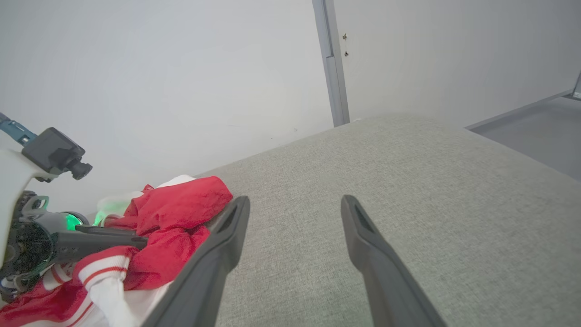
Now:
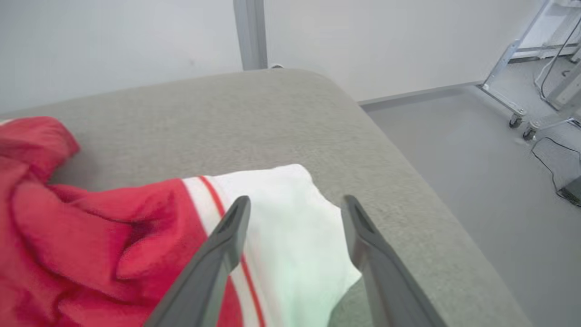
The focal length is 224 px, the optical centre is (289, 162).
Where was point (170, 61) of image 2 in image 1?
[279, 131]
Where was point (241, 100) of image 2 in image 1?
[356, 140]
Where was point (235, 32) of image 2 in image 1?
[325, 99]
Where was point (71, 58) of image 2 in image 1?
[214, 140]
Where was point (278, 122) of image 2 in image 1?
[397, 148]
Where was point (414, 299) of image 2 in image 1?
on the gripper
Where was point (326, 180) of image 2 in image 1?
[469, 181]
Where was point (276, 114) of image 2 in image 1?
[392, 143]
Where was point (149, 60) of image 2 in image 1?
[264, 132]
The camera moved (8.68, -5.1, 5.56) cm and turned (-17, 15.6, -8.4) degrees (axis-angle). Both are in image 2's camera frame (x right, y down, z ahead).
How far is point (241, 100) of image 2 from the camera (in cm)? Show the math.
Same point in image 1: (356, 140)
Lens distortion: small
With the camera's turn undone = (356, 140) rotated by (17, -15.6, 8.4) degrees = (303, 77)
Shift in x = 303 - 241 = 62 px
Pixels from centre = 303 - 289 = 14 px
Depth = (focal length * move right - pixels from centre * move ahead) / shift = (224 * 8.68 - 14 * 5.56) / 62 = (1944.32 - 77.84) / 62 = 1866.48 / 62 = 30.1 cm
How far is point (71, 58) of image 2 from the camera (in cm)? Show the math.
Same point in image 1: (214, 140)
Lens distortion: too large to triangulate
Depth by eye ≈ 36.3 cm
